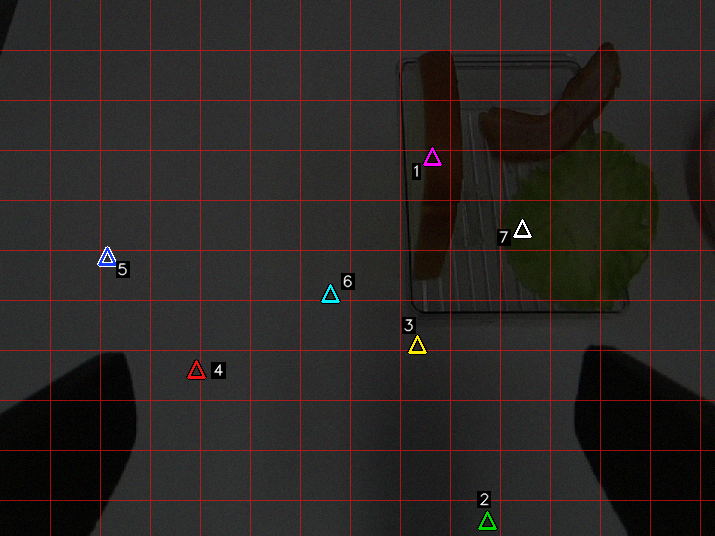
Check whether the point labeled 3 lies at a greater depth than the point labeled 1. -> Yes
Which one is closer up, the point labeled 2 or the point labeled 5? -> The point labeled 2
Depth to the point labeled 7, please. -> 39 cm
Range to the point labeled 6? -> 38 cm
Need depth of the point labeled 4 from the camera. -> 36 cm
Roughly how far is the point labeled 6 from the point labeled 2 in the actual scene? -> 17 cm
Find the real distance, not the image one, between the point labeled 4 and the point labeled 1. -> 21 cm
